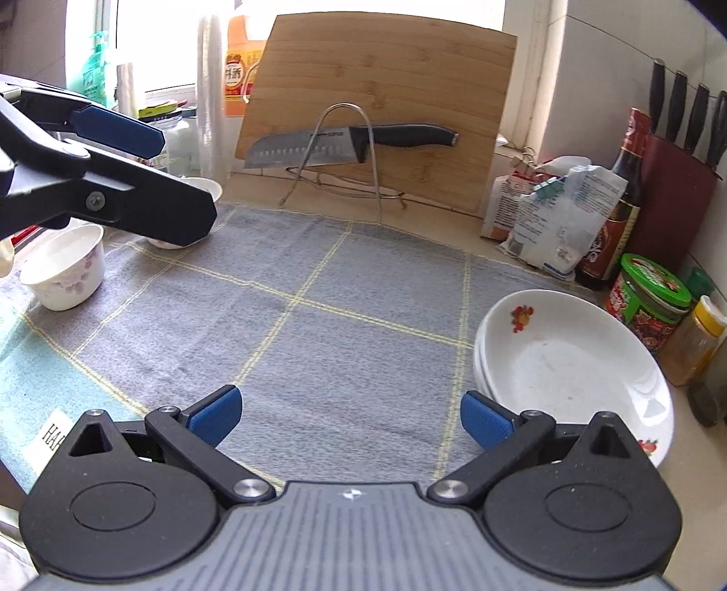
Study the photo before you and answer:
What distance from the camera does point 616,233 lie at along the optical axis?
31.2cm

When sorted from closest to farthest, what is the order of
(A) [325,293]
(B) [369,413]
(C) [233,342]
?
1. (B) [369,413]
2. (C) [233,342]
3. (A) [325,293]

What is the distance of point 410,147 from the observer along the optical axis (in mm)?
371

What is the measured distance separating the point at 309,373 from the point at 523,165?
385 millimetres

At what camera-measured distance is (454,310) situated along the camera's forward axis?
0.309m

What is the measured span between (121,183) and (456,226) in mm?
444

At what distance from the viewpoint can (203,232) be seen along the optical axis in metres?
0.096

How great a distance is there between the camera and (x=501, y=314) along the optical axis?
0.815 ft

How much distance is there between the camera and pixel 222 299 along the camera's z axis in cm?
29.6

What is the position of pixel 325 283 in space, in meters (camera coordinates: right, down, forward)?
(-0.025, -0.027, 0.326)

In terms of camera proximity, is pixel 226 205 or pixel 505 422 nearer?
pixel 505 422

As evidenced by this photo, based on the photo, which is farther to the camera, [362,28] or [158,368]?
[362,28]

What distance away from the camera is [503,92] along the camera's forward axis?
1.028 feet

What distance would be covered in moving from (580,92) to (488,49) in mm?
151

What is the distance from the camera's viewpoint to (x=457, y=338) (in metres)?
0.282

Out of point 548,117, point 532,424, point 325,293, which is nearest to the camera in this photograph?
point 532,424

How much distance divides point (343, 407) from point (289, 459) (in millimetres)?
53

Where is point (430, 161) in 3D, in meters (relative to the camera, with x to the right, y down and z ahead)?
(0.095, -0.180, 0.370)

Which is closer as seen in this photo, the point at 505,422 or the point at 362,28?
the point at 505,422

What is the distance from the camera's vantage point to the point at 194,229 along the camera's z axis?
0.306 ft

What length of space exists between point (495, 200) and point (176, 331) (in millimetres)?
406

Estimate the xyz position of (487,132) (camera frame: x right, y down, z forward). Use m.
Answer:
(0.162, -0.212, 0.336)

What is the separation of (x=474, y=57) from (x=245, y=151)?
0.350 m
